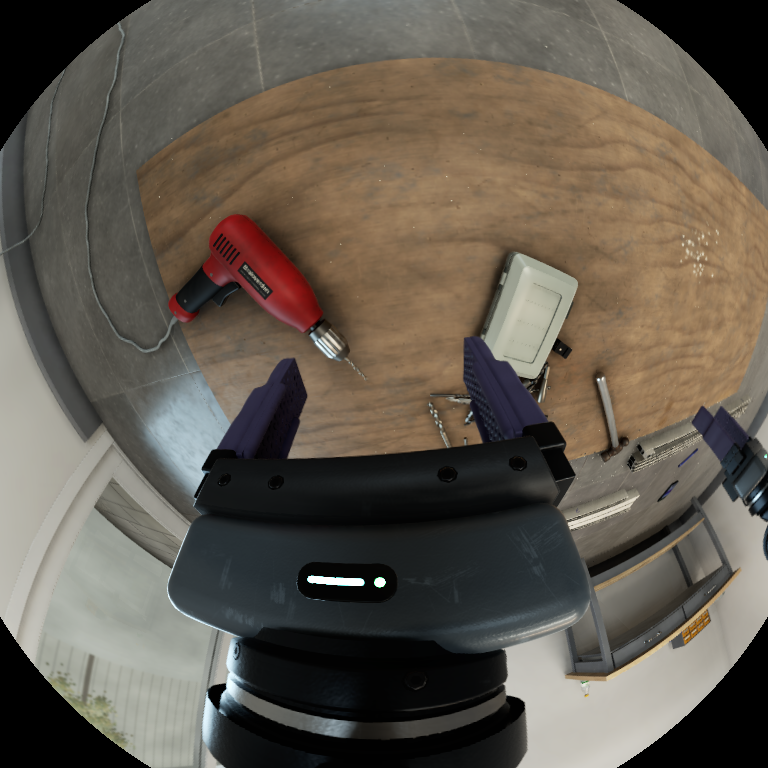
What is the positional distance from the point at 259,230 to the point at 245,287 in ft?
0.234

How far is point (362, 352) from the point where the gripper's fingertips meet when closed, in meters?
0.238

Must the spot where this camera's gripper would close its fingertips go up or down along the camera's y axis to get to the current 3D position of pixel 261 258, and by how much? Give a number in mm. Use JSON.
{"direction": "up", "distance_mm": 130}

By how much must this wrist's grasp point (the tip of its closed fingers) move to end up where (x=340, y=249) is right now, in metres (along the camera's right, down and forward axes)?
(-0.052, -0.158, 0.152)

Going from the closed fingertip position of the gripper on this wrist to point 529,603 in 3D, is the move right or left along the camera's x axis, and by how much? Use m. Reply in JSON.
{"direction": "right", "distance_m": 0.027}

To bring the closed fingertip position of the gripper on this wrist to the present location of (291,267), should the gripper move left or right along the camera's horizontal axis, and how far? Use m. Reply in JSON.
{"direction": "left", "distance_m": 0.106}

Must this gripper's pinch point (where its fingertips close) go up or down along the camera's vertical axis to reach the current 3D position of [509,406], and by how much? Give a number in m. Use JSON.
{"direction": "down", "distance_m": 0.017}

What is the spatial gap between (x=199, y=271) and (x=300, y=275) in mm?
143

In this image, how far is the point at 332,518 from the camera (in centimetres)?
5.3

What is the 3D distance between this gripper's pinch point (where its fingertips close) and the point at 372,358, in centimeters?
24.1

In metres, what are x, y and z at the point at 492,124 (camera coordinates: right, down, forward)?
(0.133, -0.318, 0.203)

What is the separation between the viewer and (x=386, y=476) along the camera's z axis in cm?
6.2

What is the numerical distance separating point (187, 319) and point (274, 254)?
176 mm

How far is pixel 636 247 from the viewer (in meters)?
0.262

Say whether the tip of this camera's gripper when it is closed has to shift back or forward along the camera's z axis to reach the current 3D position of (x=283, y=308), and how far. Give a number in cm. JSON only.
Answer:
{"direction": "forward", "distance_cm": 13.5}

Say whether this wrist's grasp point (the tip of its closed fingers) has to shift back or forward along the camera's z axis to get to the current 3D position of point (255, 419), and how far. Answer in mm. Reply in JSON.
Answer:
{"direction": "back", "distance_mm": 49}

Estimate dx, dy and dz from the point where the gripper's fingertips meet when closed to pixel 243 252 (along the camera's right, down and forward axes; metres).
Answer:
(-0.154, -0.137, 0.094)

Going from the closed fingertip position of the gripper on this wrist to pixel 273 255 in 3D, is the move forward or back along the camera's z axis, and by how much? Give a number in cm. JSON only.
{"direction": "forward", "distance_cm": 11.3}

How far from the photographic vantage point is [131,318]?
349mm

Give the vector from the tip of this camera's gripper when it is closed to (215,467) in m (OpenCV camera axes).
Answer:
(-0.049, 0.035, -0.084)
